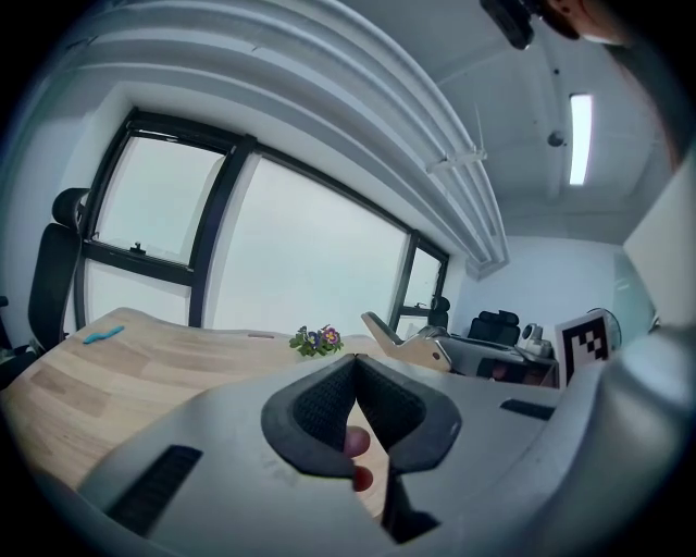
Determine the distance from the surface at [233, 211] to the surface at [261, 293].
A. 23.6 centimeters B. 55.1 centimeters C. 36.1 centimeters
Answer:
B
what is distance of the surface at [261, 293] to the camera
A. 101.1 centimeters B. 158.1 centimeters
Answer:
A
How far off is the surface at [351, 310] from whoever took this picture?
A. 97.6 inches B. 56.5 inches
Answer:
B
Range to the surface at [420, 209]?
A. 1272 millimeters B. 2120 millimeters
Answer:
A
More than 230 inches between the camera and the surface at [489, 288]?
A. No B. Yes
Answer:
A
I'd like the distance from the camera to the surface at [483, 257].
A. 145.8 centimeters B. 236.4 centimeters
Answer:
B
